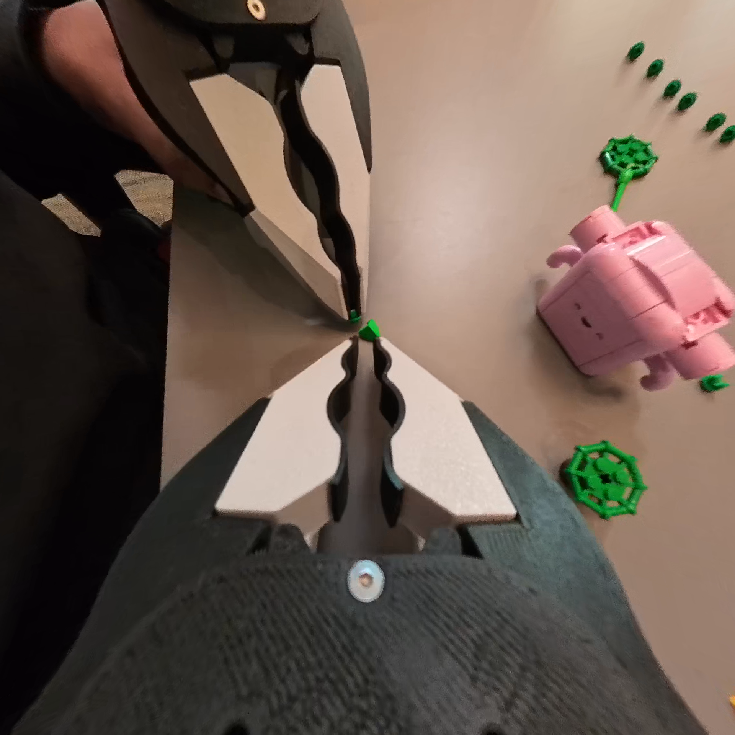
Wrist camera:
The depth of the green stud at pixel (354, 317) is 6.3 in.
In this image, the depth of the spot at (673, 187) is roughly 6.9 in.
Along the camera's viewing axis, the spot at (379, 535) is 5.6 in out.
Out of the spot at (162, 415) and the spot at (141, 57), closest to the camera is the spot at (141, 57).
The spot at (379, 535) and the green stud at pixel (354, 317) sit about 4.2 in from each other.
Measured from the camera, the farther of the spot at (258, 179) and the spot at (381, 275) is the spot at (381, 275).
